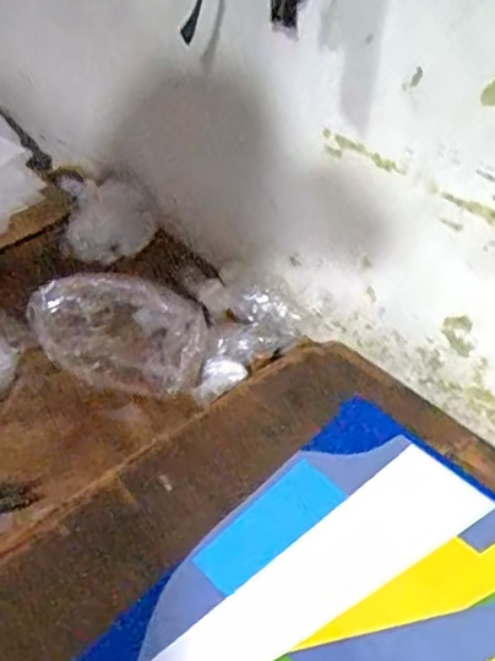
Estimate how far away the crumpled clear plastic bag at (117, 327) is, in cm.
78.5
